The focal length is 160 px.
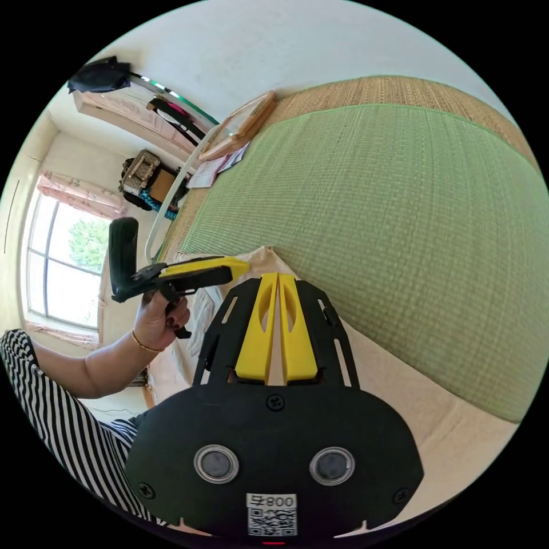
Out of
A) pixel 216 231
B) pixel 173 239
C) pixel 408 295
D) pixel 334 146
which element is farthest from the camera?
pixel 173 239

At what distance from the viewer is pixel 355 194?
201mm

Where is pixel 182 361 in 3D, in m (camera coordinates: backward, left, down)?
(-0.288, 0.201, 0.182)

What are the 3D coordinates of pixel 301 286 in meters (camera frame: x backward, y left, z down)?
(-0.105, -0.018, 0.005)

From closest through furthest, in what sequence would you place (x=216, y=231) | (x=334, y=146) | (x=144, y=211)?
(x=334, y=146) < (x=216, y=231) < (x=144, y=211)

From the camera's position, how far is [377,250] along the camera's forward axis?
0.576 ft

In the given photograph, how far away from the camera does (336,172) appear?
224 millimetres

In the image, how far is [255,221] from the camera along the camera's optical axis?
324mm

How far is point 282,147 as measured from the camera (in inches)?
12.95

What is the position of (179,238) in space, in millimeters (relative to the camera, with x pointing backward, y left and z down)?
(-578, 392, -163)

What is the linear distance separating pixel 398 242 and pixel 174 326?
33.3cm

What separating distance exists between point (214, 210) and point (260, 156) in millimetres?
214

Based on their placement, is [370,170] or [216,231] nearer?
[370,170]

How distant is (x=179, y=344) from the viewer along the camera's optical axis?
314 millimetres

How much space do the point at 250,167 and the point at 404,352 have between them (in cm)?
53.1

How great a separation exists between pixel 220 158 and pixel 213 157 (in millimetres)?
54

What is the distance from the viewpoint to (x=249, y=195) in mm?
362

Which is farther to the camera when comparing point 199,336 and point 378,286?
point 199,336

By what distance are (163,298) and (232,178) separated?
17.40 inches

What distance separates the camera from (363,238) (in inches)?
7.38

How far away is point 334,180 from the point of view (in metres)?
0.226

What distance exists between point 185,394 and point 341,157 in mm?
347

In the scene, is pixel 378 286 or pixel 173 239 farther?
pixel 173 239
